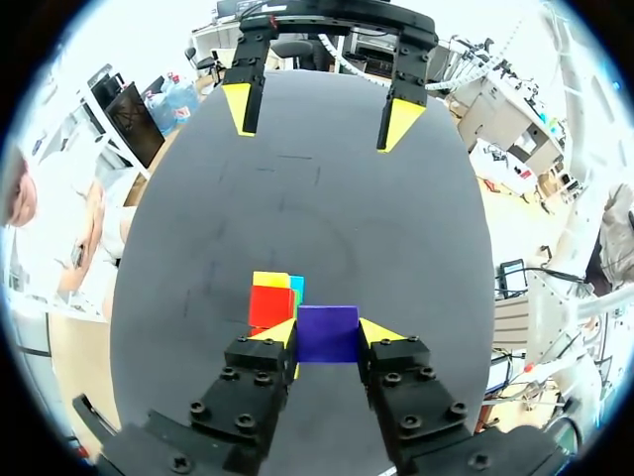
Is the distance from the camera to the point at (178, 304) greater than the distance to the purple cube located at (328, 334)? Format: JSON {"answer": true}
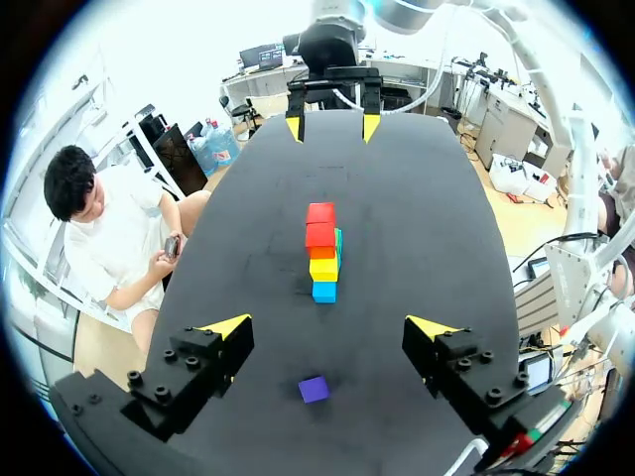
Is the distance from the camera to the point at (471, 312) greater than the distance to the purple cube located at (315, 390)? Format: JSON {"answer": true}
